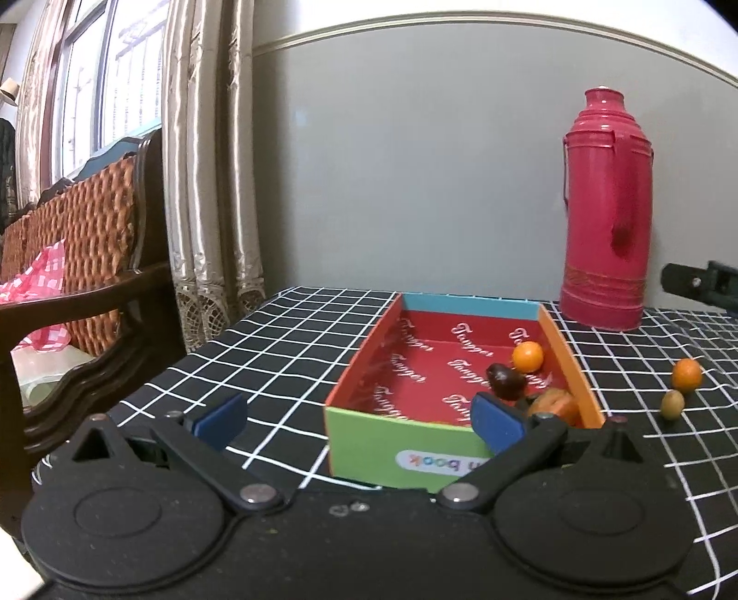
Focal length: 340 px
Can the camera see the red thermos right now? yes
